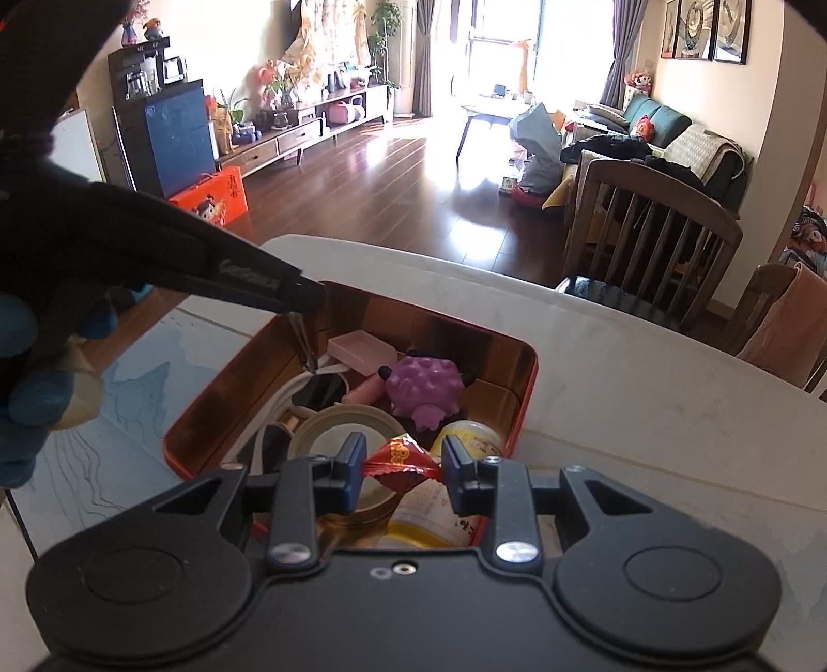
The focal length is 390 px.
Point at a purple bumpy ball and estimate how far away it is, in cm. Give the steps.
Pixel: (423, 388)
Edges: (386, 392), (461, 396)
Apparent span = sqrt((461 - 386)^2 + (396 - 392)^2) = 75 px
Physical span ≈ 4.9 cm
Depth = focal length * physical span / apparent span = 390 * 4.9 / 75 = 25.5 cm
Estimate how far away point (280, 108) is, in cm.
241.7
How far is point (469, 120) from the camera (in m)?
2.602
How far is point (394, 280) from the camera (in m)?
0.401
